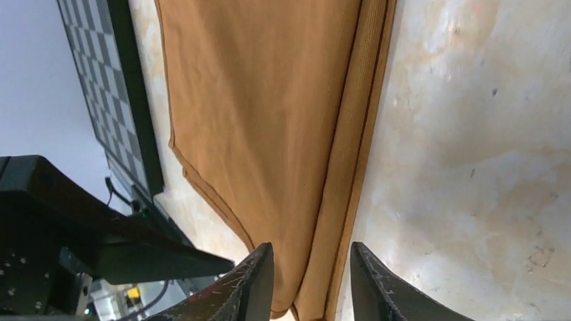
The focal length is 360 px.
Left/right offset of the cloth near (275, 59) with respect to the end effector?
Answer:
left: 2.1 cm
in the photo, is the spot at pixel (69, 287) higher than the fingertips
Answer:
no
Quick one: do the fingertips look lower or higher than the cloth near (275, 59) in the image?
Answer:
lower
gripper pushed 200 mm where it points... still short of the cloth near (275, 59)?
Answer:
no
